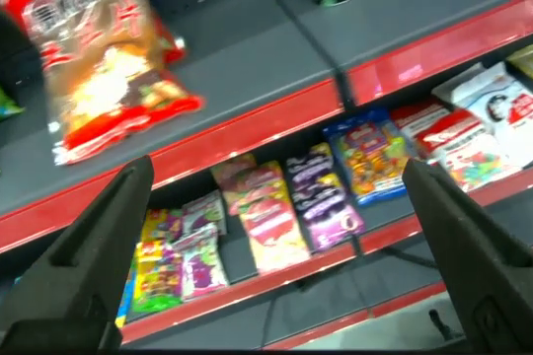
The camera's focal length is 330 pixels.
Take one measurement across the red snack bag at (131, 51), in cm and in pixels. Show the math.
Actual size ≈ 18.9 cm
Endpoints: (44, 80), (181, 36)
Apparent size = √((181 - 44)² + (80 - 36)²) = 144 px
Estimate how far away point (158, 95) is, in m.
0.370
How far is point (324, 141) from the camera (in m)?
0.813
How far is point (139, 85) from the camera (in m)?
0.365
